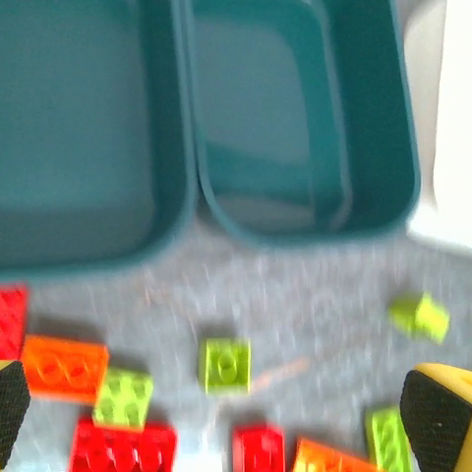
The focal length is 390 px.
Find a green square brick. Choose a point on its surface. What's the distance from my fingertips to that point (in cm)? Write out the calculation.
Where the fingertips would meet: pixel (214, 380), depth ~ 9.4 cm
Green square brick: pixel (224, 365), depth ~ 26.6 cm
Forward = object depth - fingertip depth = 26.6 - 9.4 = 17.2 cm
Right of the fingertips ~ 0.9 cm
Down from the fingertips ~ 5.4 cm
Distance = sqrt(forward**2 + right**2 + down**2) = sqrt(17.2**2 + 0.9**2 + 5.4**2) = 18.1 cm
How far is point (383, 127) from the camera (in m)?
0.300
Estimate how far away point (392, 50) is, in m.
0.288
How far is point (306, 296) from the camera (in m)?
0.310
